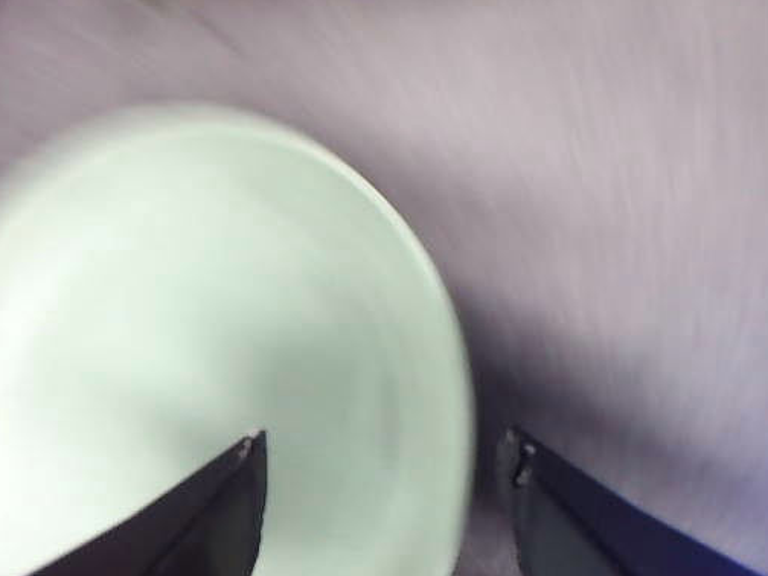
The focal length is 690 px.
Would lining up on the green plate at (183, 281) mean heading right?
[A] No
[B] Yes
A
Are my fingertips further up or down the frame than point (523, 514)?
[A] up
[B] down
A
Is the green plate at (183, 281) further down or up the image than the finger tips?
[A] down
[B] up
B
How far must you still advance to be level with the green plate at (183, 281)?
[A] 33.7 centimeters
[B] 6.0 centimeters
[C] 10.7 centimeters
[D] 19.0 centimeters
C
